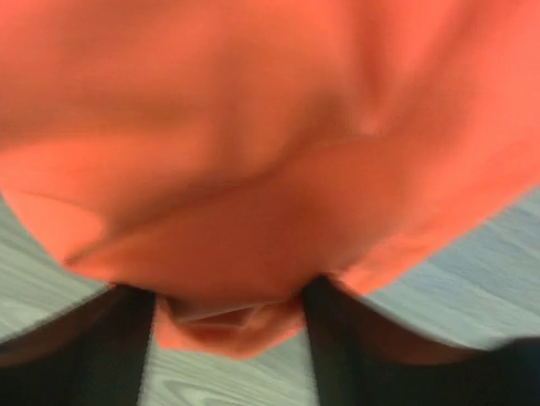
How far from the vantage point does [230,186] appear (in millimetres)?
101

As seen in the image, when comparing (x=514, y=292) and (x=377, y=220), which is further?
(x=514, y=292)

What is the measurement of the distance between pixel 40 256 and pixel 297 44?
0.455 feet

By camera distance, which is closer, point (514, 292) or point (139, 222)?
point (139, 222)

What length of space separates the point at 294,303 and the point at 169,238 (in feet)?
0.142

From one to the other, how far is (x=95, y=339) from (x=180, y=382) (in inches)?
5.30

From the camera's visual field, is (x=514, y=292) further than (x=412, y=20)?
Yes

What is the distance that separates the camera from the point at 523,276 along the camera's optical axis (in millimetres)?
153

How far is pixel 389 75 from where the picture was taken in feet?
0.300

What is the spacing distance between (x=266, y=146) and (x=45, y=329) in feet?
0.195

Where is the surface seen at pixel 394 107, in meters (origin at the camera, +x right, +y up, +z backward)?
(0.027, 0.020, -0.096)

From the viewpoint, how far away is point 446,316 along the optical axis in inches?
6.50

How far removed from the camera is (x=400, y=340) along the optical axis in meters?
0.079

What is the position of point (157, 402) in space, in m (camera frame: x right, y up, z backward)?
(-0.056, -0.098, -0.210)

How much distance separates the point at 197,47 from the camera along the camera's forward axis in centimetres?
8.2

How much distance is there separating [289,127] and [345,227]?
2.8cm

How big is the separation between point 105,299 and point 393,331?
6.6cm

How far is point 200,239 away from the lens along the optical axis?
10.3cm

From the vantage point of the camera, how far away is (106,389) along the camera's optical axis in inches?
3.29

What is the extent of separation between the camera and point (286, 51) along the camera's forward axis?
3.35 inches

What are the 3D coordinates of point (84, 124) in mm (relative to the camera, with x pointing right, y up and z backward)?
(-38, 16, -87)
